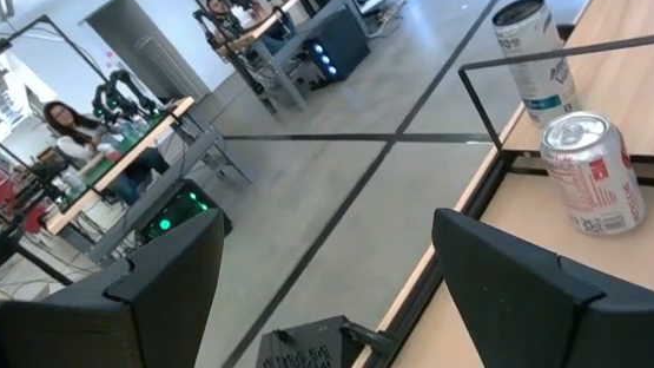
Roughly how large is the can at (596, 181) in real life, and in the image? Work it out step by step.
Real size ≈ 13.9 cm
Endpoints: (568, 113), (617, 232)
Size in the image = √((617 - 568)² + (232 - 113)²) = 129 px
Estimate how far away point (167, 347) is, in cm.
7.1
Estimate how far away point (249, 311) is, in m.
1.918
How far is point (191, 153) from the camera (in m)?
2.757
